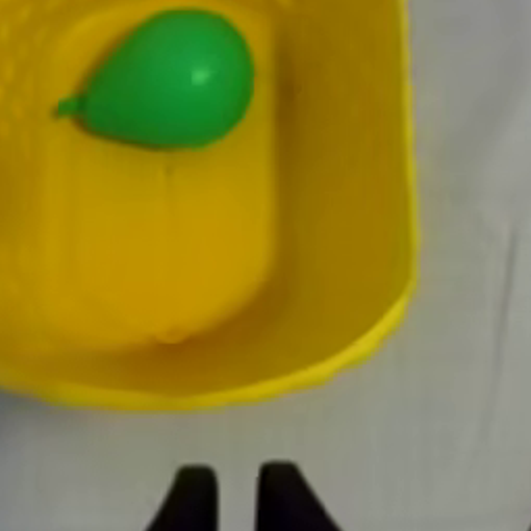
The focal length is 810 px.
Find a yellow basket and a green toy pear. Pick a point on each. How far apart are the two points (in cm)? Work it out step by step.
Yellow basket: pixel (155, 280), depth ≈ 40.3 cm
Green toy pear: pixel (163, 100), depth ≈ 34.7 cm
Gap across the image ≈ 7.7 cm
Depth gap = 40.3 - 34.7 = 5.6 cm
Total distance = sqrt(gap across the image^2 + depth gap^2) = sqrt(7.7^2 + 5.6^2) = 9.5 cm
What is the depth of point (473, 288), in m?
0.415
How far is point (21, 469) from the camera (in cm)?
39.8
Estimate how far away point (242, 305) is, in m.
0.404
